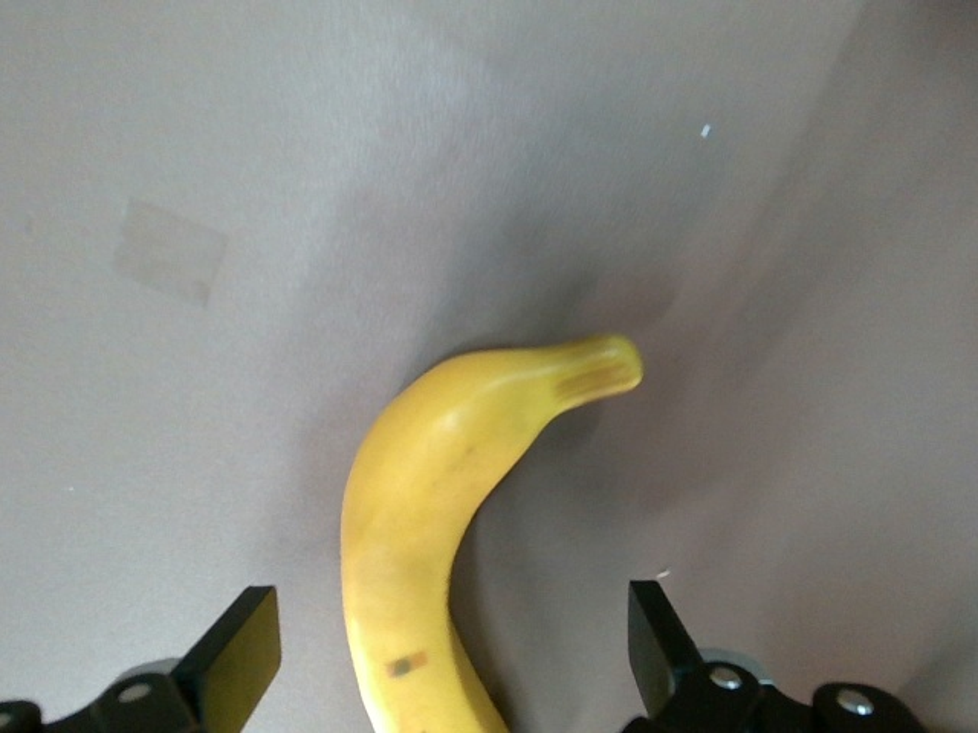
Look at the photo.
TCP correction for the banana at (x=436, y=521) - Left: 0.5 cm, up: 2.3 cm
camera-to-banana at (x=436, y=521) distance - 15.9 cm
